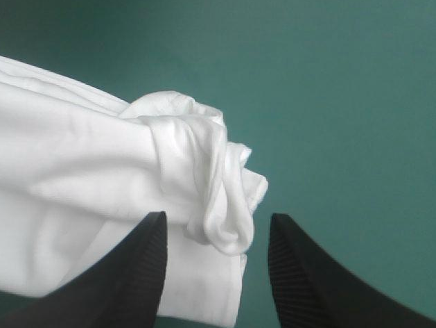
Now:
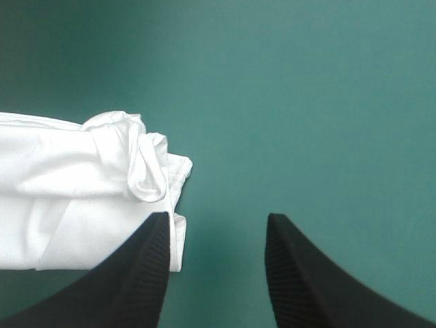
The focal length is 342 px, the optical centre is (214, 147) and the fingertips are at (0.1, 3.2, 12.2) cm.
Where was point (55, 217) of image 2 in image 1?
[81, 239]
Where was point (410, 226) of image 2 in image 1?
out of view
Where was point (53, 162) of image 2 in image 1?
[89, 161]
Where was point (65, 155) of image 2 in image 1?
[109, 157]
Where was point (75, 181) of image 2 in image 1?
[119, 195]
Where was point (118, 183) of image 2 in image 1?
[177, 207]
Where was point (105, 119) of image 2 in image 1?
[164, 103]
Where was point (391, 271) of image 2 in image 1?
out of view
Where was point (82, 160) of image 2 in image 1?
[132, 165]
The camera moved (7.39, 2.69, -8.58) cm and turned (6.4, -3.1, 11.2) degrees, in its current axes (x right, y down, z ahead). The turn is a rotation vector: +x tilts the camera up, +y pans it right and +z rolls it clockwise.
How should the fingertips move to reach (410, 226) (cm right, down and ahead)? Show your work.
Same point in image 1: out of view, so can't triangulate
Depth by eye ≈ 31.3 cm
Right of the camera ≈ 17.7 cm
Down from the camera ≈ 7.1 cm
Offset = (right, down, depth) - fingertips = (17.7, 7.1, 31.3) - (0.1, 3.2, 12.2) = (17.6, 3.9, 19.1) cm
Between the fingers? no
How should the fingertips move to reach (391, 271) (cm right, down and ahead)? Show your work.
Same point in image 1: out of view, so can't triangulate
Depth by eye ≈ 30.2 cm
Right of the camera ≈ 15.5 cm
Down from the camera ≈ 10.8 cm
Offset = (right, down, depth) - fingertips = (15.5, 10.8, 30.2) - (0.1, 3.2, 12.2) = (15.4, 7.6, 18.0) cm
Between the fingers? no
